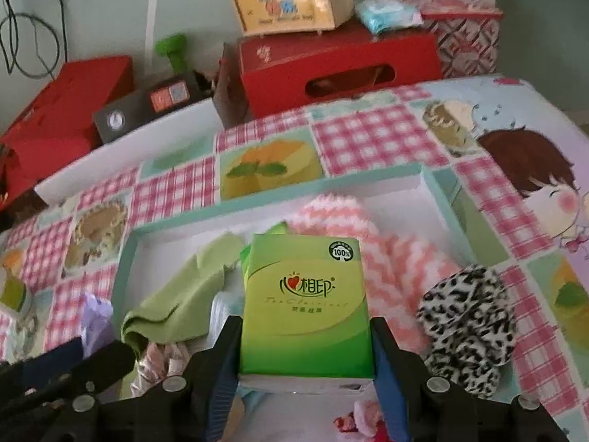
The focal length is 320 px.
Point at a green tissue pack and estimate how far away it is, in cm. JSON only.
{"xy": [306, 331], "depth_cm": 10.5}
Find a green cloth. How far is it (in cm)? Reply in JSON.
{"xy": [174, 313], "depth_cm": 23.8}
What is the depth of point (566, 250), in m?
0.202
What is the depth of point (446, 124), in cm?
32.9
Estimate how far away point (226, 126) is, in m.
0.464
